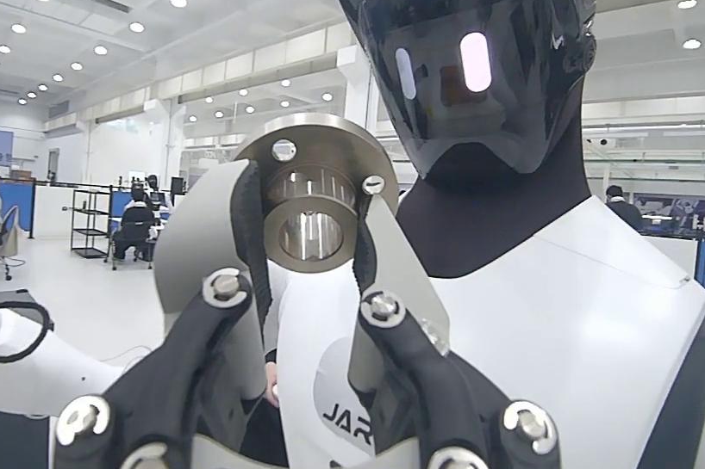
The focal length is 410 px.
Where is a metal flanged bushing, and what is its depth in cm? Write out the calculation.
Location: (318, 161)
Edges: (298, 113), (346, 260)
Size in pixels = √((346 - 298)² + (260 - 113)²) = 155 px
Real size ≈ 5.1 cm
Distance = focal length · real size / size in pixels = 410 · 5.1 / 155 = 13.5 cm
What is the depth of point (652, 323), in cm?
21.8
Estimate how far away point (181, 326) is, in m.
0.083
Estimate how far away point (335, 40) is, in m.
7.104
